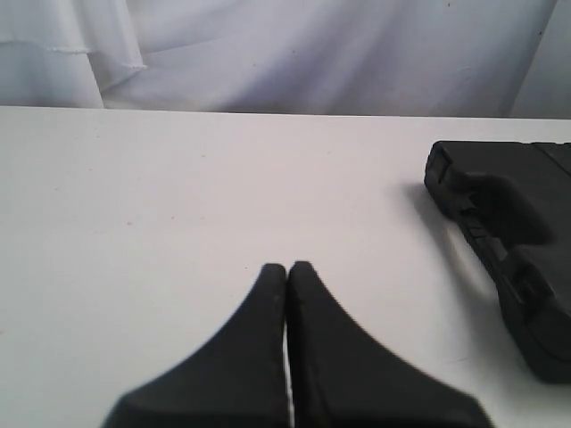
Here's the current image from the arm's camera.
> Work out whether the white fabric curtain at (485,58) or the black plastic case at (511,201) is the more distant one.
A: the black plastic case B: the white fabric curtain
B
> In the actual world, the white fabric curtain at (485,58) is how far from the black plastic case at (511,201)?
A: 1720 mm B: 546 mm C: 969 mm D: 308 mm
B
